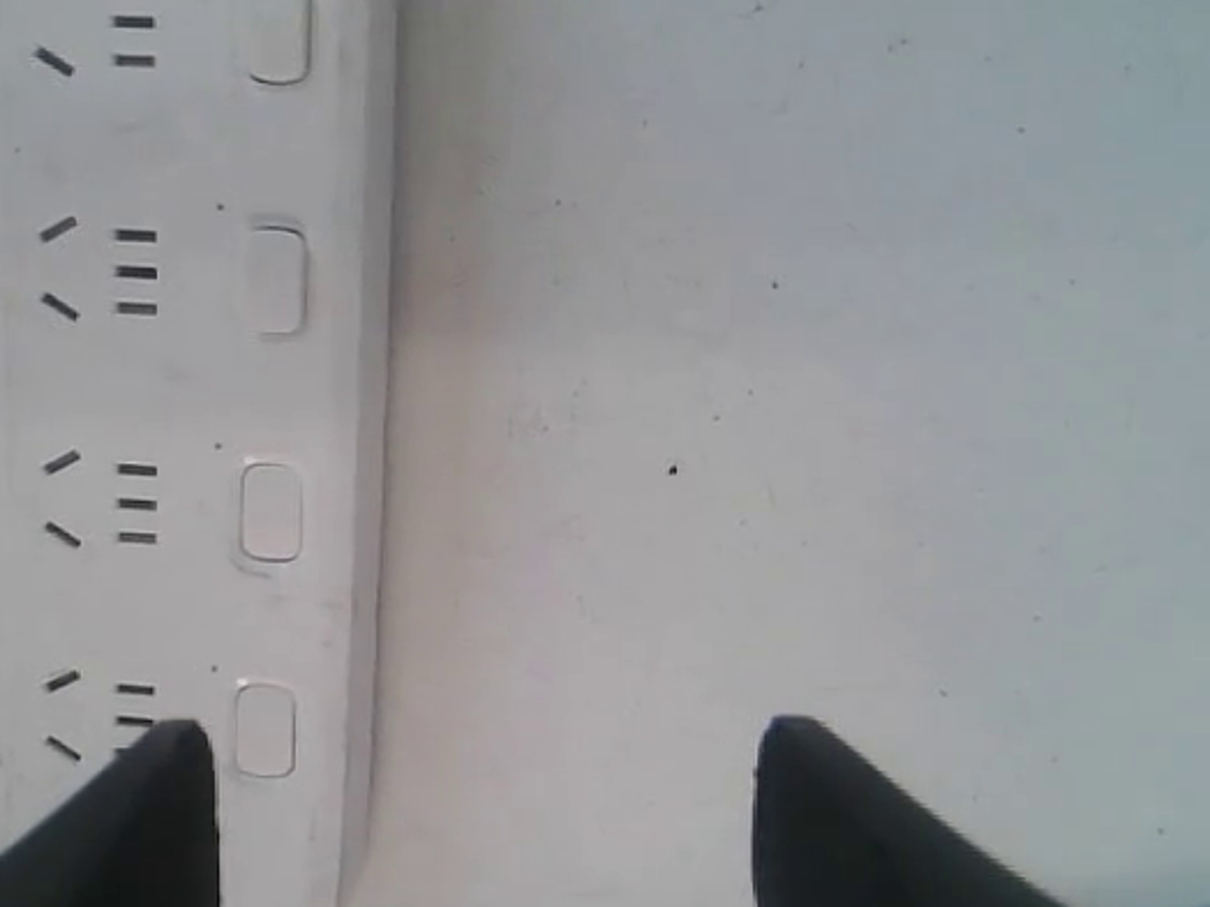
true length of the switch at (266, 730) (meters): 0.02
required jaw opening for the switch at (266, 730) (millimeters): 11
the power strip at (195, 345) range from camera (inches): 8
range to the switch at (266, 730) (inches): 9
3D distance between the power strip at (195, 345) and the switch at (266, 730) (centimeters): 7
